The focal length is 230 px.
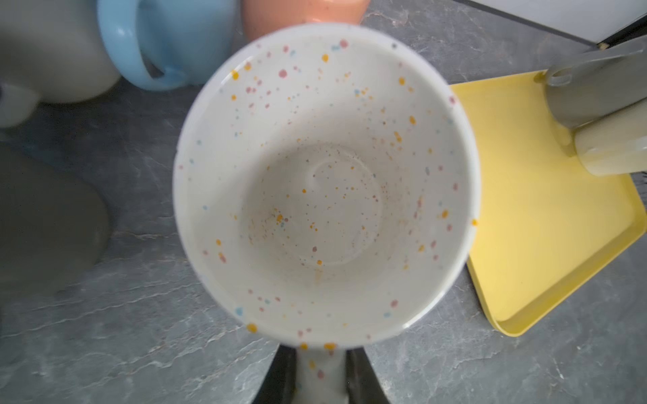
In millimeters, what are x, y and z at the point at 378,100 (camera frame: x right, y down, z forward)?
(21, -35, 81)

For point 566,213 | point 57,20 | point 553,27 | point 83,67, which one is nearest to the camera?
point 57,20

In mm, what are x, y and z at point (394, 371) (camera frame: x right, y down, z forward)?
(67, 142, 206)

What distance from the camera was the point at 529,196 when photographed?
297 mm

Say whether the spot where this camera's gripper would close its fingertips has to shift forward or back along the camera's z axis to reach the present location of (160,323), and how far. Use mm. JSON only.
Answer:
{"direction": "forward", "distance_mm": 65}

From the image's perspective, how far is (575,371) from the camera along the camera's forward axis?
0.913 ft

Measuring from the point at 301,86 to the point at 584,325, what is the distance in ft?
1.49

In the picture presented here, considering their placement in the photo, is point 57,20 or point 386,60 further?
point 57,20

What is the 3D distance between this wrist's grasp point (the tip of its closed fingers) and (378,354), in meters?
0.14

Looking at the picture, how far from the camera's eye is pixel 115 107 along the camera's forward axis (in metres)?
0.17

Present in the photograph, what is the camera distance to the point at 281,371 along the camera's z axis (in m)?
0.06

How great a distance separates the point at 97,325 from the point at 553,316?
46.0 centimetres

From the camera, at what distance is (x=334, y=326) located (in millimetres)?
67

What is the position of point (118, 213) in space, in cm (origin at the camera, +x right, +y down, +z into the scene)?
(-14.5, 0.5, 16.1)

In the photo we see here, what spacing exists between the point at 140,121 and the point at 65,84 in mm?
40

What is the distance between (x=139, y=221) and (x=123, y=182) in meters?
0.03

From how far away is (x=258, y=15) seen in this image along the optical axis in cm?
15.0

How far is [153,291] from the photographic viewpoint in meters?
0.16

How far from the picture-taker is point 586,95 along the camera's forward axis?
0.31 metres

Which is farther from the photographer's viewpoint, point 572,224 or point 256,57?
point 572,224

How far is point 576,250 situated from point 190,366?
0.47m

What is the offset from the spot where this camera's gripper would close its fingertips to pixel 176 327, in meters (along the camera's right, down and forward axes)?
(-0.102, 0.030, 0.067)

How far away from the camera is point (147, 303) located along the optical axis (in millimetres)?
158

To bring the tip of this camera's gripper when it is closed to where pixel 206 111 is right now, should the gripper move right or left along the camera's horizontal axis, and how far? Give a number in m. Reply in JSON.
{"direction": "left", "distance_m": 0.033}

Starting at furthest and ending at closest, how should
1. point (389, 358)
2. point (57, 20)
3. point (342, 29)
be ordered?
point (389, 358)
point (57, 20)
point (342, 29)

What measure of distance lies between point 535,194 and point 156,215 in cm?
43.2

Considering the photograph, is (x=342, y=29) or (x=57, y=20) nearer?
(x=342, y=29)
